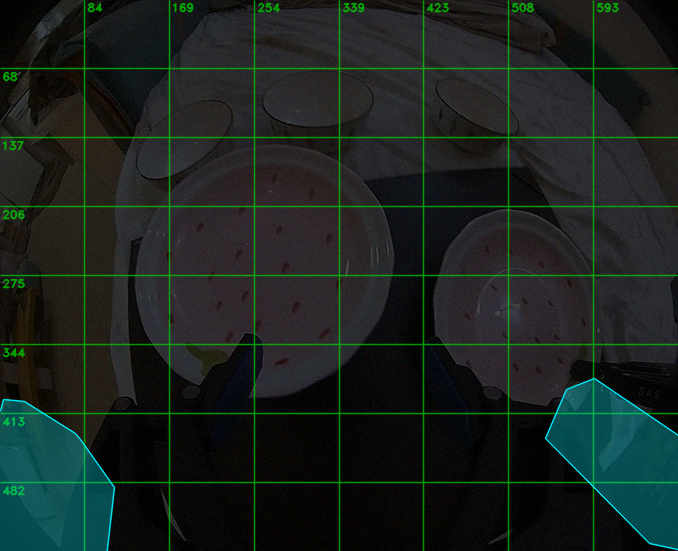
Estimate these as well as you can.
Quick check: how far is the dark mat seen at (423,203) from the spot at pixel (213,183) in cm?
About 19.1 centimetres.

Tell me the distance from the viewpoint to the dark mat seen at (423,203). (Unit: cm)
About 23.0 centimetres.

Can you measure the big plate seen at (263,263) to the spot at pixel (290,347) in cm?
About 7.0 centimetres.

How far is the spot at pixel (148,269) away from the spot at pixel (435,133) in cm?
About 32.6 centimetres.

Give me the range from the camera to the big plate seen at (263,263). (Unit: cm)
About 19.8 centimetres.

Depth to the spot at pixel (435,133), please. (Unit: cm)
About 26.6 centimetres.

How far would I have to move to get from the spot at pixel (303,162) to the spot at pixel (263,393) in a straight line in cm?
About 17.4 centimetres.

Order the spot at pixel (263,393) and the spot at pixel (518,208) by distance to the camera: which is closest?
The spot at pixel (263,393).

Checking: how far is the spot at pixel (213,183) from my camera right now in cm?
About 19.8 centimetres.

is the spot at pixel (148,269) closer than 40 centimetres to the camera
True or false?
True.

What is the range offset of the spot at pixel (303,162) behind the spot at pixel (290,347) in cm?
About 3.3 centimetres.

